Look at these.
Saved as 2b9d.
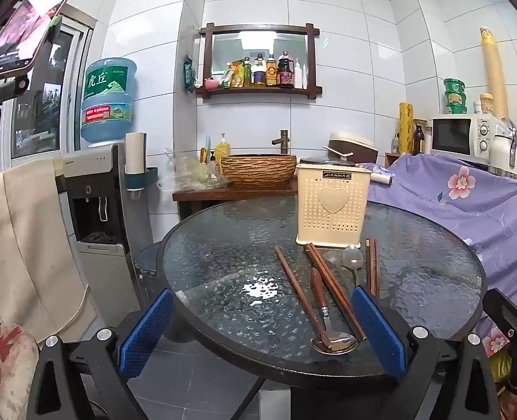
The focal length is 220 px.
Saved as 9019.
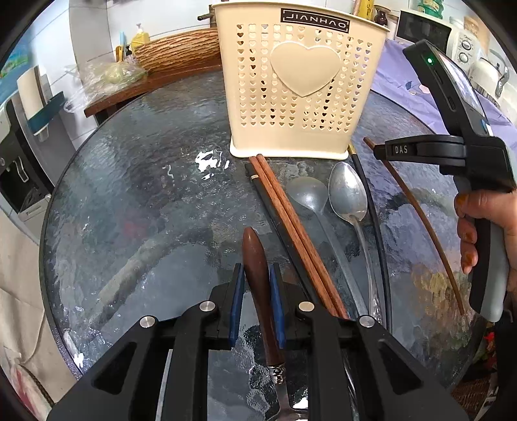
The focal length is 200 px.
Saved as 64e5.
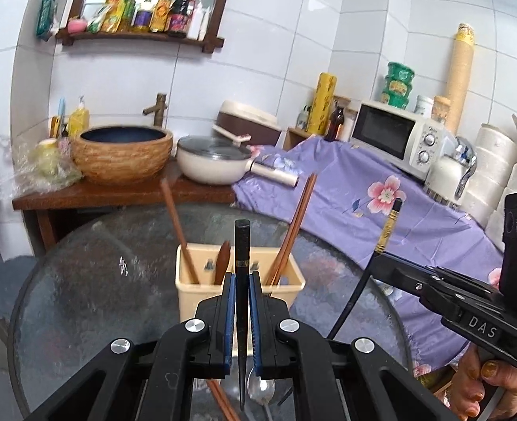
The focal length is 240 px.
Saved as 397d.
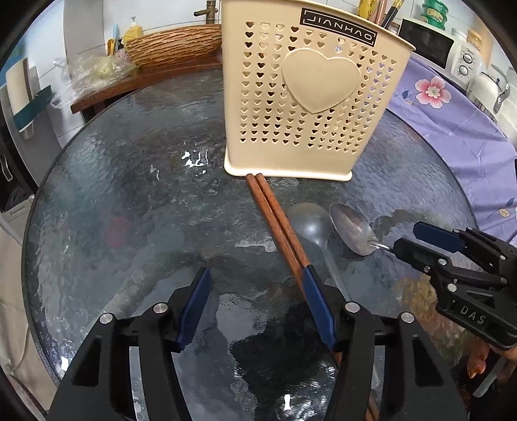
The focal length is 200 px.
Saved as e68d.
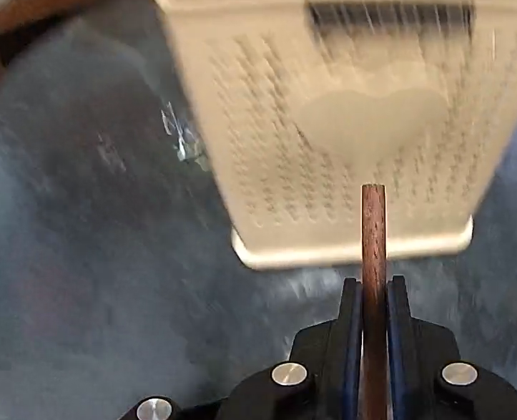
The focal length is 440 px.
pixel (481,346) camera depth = 19 cm.
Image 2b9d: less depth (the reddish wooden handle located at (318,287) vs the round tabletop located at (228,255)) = The reddish wooden handle.
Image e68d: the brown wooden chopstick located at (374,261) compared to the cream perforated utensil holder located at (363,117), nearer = The brown wooden chopstick.
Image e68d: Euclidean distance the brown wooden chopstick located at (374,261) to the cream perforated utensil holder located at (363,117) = 6 cm.
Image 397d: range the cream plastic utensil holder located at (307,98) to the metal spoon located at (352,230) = 10 cm.
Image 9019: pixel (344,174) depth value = 16 cm.
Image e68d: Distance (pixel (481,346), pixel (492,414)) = 15 cm.
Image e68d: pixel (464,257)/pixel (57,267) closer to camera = Pixel (464,257).
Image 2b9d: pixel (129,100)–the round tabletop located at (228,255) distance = 88 cm.
